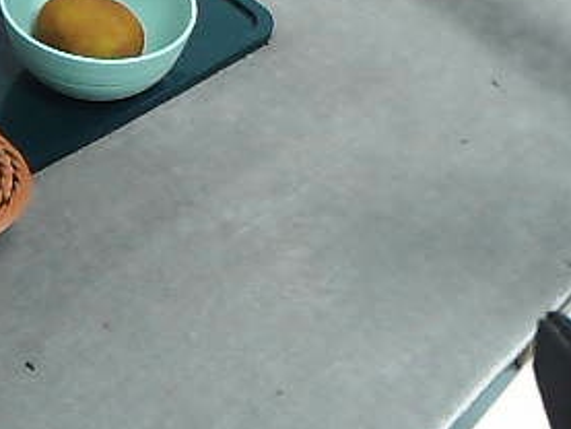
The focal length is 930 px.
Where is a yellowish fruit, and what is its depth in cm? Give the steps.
Pixel: (89, 21)
Edges: (39, 13), (142, 34)
Size in the image = sqrt((142 - 39)^2 + (34 - 13)^2) = 105 px
Actual size ≈ 6.5 cm
Depth = focal length * actual size / size in the image = 930 * 6.5 / 105 = 57.6 cm
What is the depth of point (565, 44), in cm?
71.4
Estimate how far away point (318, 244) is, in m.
0.533
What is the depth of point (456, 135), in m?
0.621
